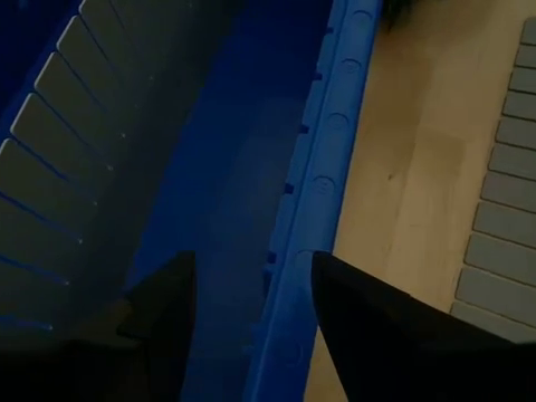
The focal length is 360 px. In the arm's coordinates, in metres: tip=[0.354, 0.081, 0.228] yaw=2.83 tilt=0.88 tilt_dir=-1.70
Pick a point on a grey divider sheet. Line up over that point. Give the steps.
Grey divider sheet: pixel (518, 284)
Going straight down, the gripper lands at: (297, 356)
Offset right in the image ≈ 0.179 m
Offset up in the image ≈ 0.046 m
Image right, in the arm's axes = (cos(yaw), sin(yaw)) = (cos(2.83), sin(2.83)) = (-0.952, 0.307)
Image up, in the arm's axes = (-sin(yaw), cos(yaw)) = (-0.307, -0.952)
Move = offset right × image right + offset up × image up = 0.179 × (-0.952, 0.307) + 0.046 × (-0.307, -0.952) = (-0.185, 0.011) m
New position = tip + move = (0.354, 0.081) + (-0.185, 0.011) = (0.169, 0.092) m
Distance to move = √((-0.185)² + 0.011²) = 0.185 m
Lined up before moving (within 0.02 m)? 0.185 ≥ 0.02, so no
